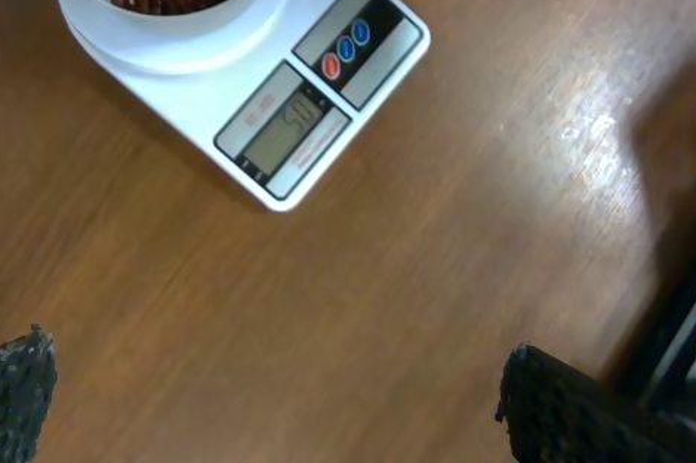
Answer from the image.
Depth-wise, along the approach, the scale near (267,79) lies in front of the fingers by 22.0 cm.
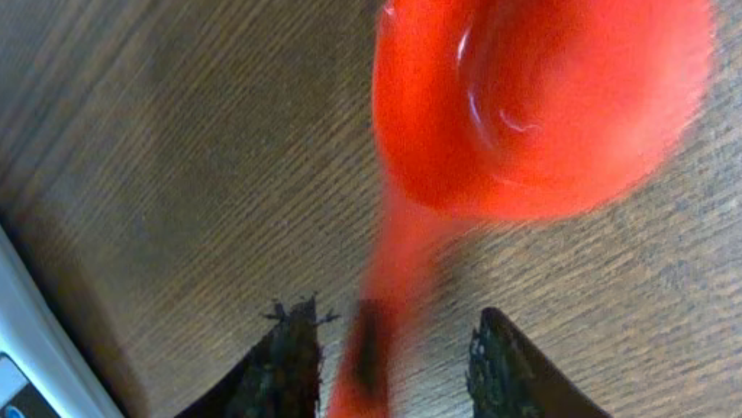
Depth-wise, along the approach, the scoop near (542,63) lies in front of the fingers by 2.6 cm.
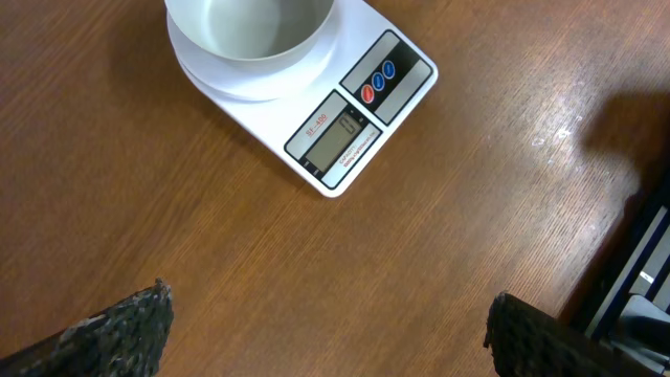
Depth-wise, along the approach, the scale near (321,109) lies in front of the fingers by 21.6 cm.
